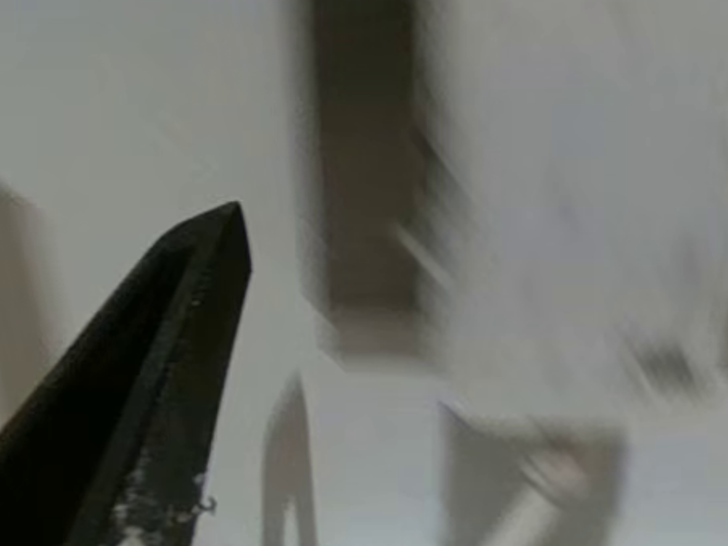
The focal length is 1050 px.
Depth estimate for pixel (691, 485), please. (in meters)
=> I'd estimate 0.19 m.
Work out how far pixel (417, 100) is from the camera's viewpoint. (in meters)
=> It's roughly 0.15 m from the lens.
Find the distance between pixel (176, 84) and the camera. (in meters)
=> The camera is 0.16 m from pixel (176, 84).
Less than 0.07 m from the camera: is that where pixel (316, 194) is? (Y/N)
=> N.
Estimate depth: pixel (569, 477). (in meters)
=> 0.19 m from the camera.
